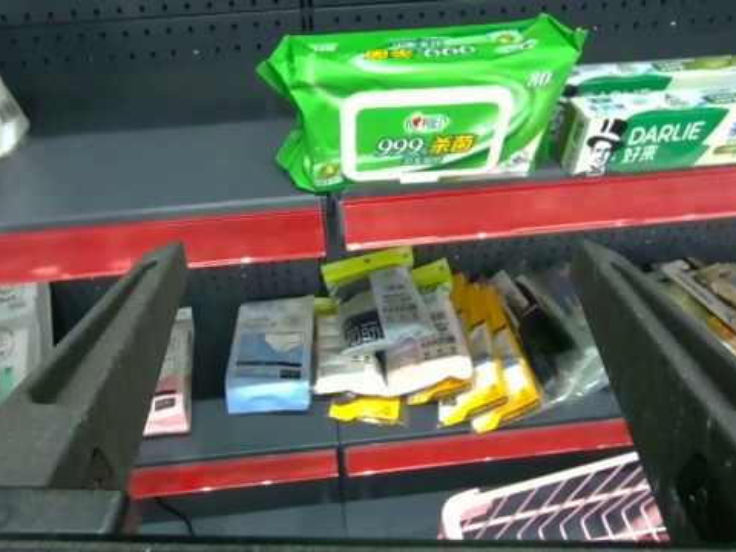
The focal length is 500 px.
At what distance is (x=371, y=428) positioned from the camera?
30.36 inches

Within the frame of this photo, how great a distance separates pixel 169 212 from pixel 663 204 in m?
0.416

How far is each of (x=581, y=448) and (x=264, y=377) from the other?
1.961ft

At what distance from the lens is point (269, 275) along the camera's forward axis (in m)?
0.833

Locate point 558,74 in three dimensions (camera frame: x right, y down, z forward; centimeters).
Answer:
(13.4, -14.2, 35.9)

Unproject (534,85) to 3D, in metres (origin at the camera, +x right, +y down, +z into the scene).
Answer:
(0.117, -0.135, 0.359)

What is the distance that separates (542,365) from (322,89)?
703 millimetres

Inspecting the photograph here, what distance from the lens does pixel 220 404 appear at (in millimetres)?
754

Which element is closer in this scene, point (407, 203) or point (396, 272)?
point (407, 203)

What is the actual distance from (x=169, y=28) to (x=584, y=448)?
3.094ft

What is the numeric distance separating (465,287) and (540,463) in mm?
362

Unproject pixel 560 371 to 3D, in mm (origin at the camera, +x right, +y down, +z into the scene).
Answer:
(333, 167, 887)

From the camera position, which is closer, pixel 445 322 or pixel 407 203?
pixel 407 203

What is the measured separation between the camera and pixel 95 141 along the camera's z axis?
0.456 metres

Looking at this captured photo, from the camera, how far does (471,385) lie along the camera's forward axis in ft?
2.649

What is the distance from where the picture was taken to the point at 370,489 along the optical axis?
2.855ft

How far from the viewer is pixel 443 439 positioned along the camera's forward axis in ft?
2.631

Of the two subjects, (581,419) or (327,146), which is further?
(581,419)

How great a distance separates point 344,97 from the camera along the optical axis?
33.6 centimetres

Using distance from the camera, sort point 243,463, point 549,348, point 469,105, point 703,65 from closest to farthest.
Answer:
point 469,105 < point 703,65 < point 243,463 < point 549,348

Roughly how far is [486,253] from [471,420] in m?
0.303

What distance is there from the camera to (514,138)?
38.6cm

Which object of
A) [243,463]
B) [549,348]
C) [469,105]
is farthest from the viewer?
[549,348]
